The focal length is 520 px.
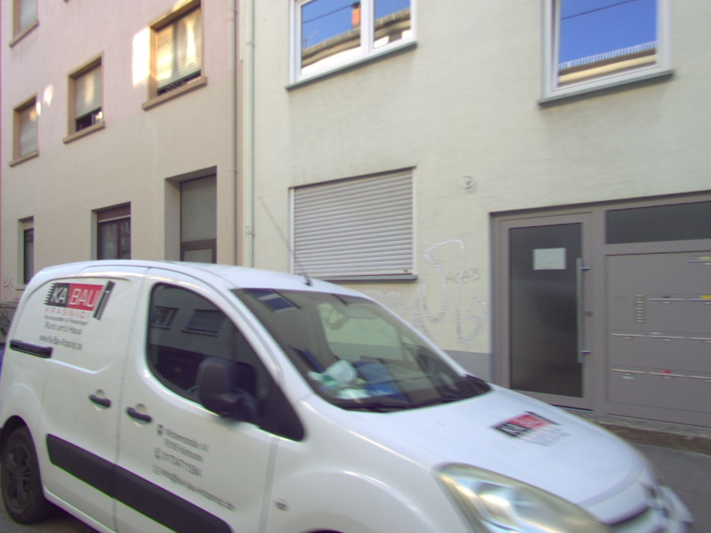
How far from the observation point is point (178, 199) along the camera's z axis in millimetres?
9573

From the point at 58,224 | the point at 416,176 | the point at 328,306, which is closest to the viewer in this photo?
the point at 328,306

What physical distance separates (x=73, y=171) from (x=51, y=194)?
1.27 metres

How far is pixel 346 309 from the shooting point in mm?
2835

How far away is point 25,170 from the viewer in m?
13.1

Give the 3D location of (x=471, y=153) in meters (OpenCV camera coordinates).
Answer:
(1.27, -1.21, 6.01)

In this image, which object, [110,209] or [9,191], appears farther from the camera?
[9,191]

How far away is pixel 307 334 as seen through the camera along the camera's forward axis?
385cm

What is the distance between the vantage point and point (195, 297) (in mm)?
2534

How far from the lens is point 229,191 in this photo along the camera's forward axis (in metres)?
8.12

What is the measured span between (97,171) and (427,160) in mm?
7887

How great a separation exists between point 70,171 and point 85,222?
142 cm

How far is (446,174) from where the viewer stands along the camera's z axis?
20.2 ft

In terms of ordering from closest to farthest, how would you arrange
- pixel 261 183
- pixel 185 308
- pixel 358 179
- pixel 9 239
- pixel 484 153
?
pixel 185 308
pixel 484 153
pixel 358 179
pixel 261 183
pixel 9 239

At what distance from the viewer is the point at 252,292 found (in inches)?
97.4

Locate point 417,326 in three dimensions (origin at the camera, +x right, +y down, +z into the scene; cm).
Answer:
(38, 37, 335)

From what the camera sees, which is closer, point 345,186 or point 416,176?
point 416,176

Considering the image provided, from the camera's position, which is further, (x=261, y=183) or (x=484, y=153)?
(x=261, y=183)

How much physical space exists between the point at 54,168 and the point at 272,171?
7.55 meters

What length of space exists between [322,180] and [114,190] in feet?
18.2

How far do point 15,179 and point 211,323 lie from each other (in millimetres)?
13560

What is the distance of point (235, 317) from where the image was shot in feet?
10.8

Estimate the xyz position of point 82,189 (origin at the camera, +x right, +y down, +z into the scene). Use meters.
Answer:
(-6.13, -1.69, 11.22)
